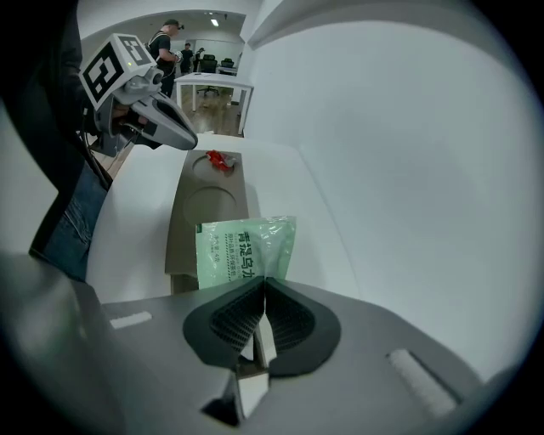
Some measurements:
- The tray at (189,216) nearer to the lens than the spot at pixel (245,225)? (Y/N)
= N
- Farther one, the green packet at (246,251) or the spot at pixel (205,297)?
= green packet at (246,251)
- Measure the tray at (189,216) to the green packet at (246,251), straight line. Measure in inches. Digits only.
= 4.3
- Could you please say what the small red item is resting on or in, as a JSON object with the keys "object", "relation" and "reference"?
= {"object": "small red item", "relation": "on", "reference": "long grey-brown holder with round recesses"}
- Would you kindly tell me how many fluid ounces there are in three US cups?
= There are 24 US fluid ounces in three US cups.
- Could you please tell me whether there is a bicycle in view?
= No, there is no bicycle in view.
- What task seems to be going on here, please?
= Someone seems to be using hand-held grippers to handle small packaged items at a long holder on a white table.
